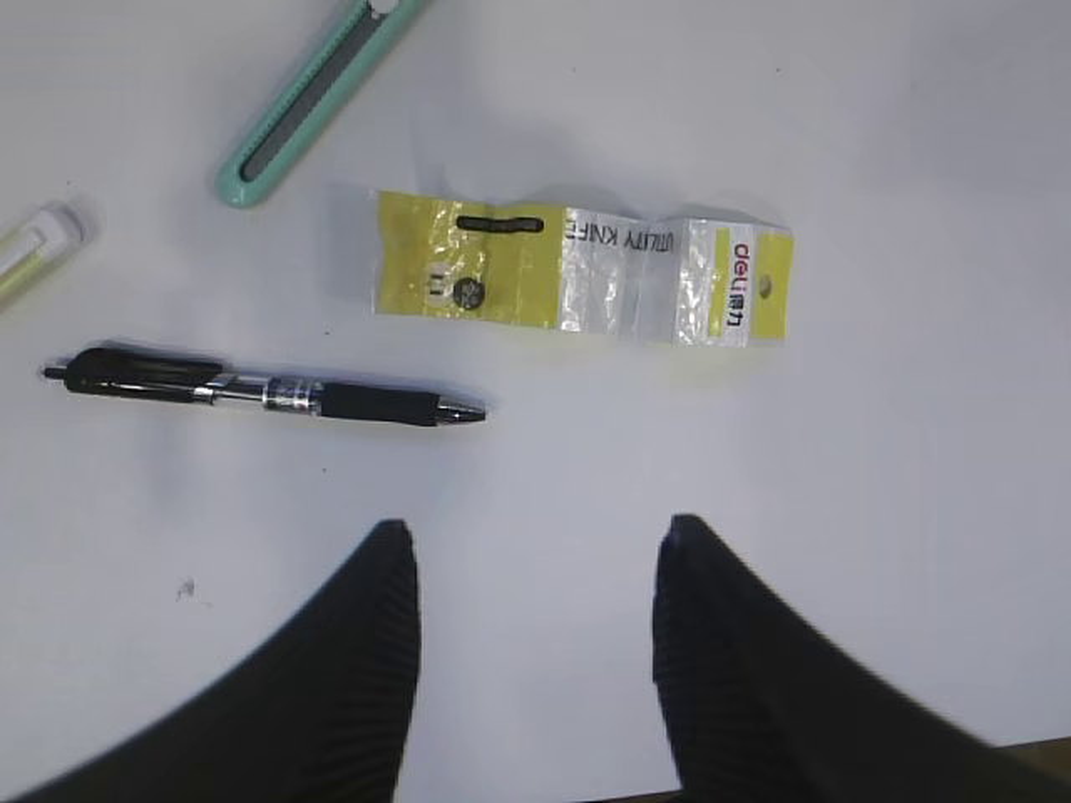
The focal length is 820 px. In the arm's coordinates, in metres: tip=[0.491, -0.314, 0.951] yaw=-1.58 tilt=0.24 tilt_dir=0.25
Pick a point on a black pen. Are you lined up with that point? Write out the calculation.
Black pen: at (121, 372)
Going straight down, the gripper lands at: (549, 356)
Error right in the picture ≈ -0.140 m
Error up in the picture ≈ -0.005 m
Picture right, in the arm's axes = (cos(yaw), sin(yaw)) = (cos(-1.58), sin(-1.58)) = (-0.009, -1.000)
Picture up, in the arm's axes = (-sin(yaw), cos(yaw)) = (1.000, -0.009)
Move = error right * picture right + error up * picture up = -0.140 * (-0.009, -1.000) + (-0.005) * (1.000, -0.009) = (-0.004, 0.140) m
Goal = tip + move = (0.491, -0.314) + (-0.004, 0.140) = (0.487, -0.174) m
Distance to move = sqrt((-0.004)^2 + 0.140^2) = 0.140 m
Lined up (within 0.02 m)? 0.140 >= 0.02, so no
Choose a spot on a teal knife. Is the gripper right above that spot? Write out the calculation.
Teal knife: at (298, 116)
Going straight down, the gripper lands at: (549, 356)
Error right in the picture ≈ -0.081 m
Error up in the picture ≈ 0.076 m
Picture right, in the arm's axes = (cos(yaw), sin(yaw)) = (cos(-1.58), sin(-1.58)) = (-0.009, -1.000)
Picture up, in the arm's axes = (-sin(yaw), cos(yaw)) = (1.000, -0.009)
Move = error right * picture right + error up * picture up = -0.081 * (-0.009, -1.000) + 0.076 * (1.000, -0.009) = (0.077, 0.080) m
Goal = tip + move = (0.491, -0.314) + (0.077, 0.080) = (0.568, -0.234) m
Distance to move = sqrt(0.077^2 + 0.080^2) = 0.111 m
Lined up (within 0.02 m)? 0.111 >= 0.02, so no
